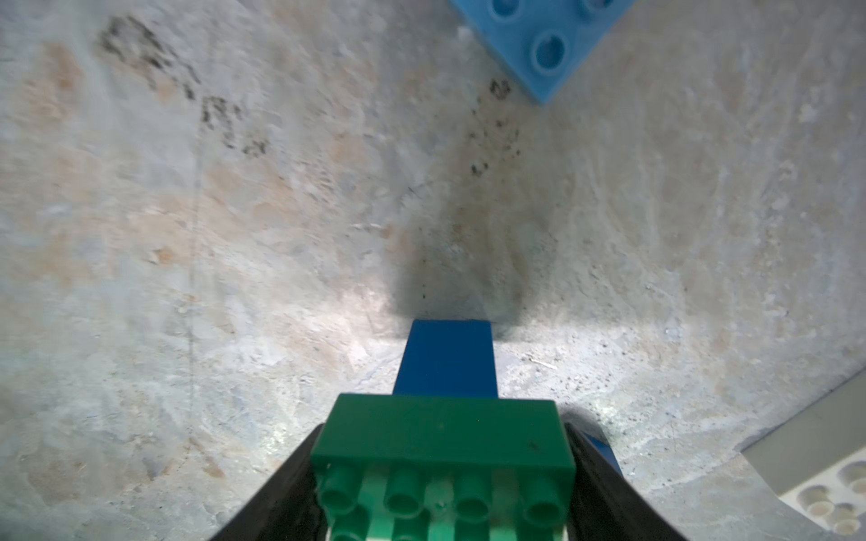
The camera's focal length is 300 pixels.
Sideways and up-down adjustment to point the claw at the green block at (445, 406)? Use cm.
Right 0.1 centimeters, then up 2.3 centimeters
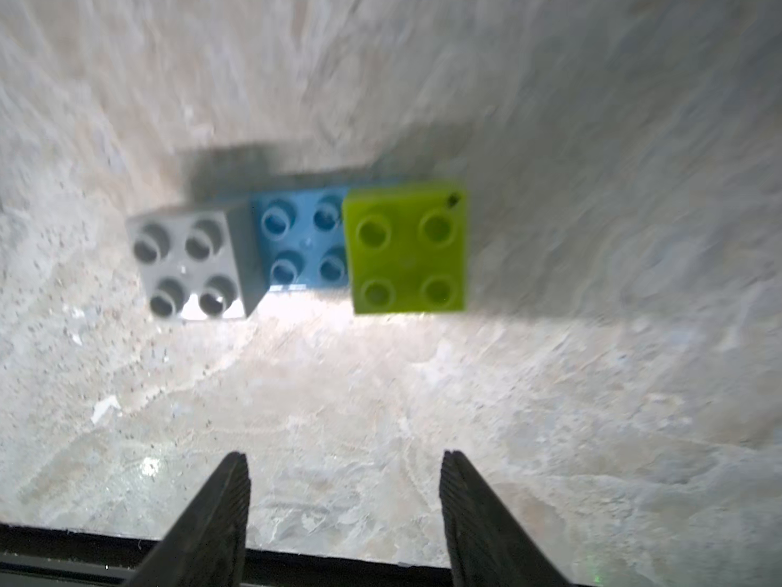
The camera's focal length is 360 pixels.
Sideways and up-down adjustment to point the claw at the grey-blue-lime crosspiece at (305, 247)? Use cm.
Left 1.2 centimeters, then up 4.0 centimeters
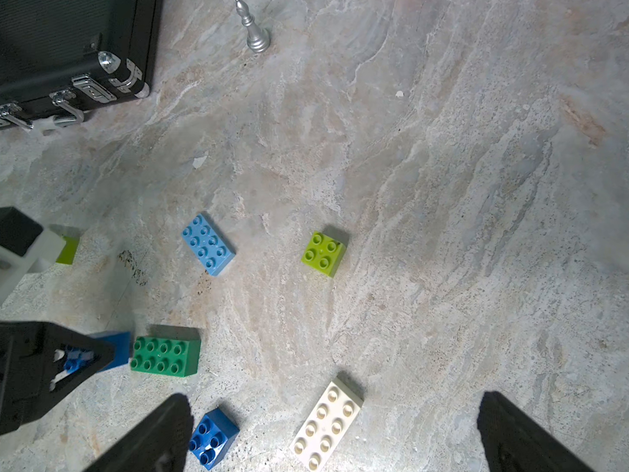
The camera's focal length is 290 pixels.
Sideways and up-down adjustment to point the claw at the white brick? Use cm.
Left 0.3 centimeters, then down 16.2 centimeters
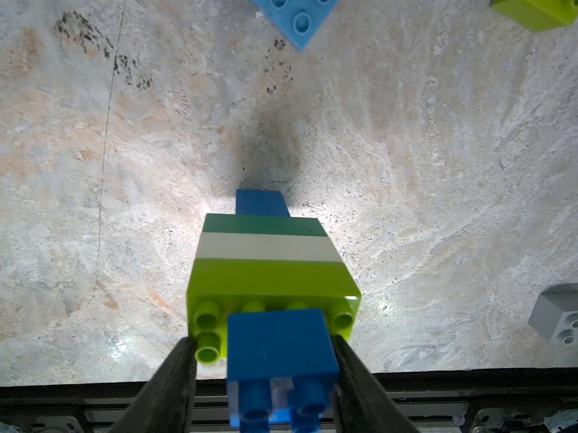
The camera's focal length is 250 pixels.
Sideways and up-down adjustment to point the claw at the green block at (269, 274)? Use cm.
Right 0.4 centimeters, then up 2.3 centimeters
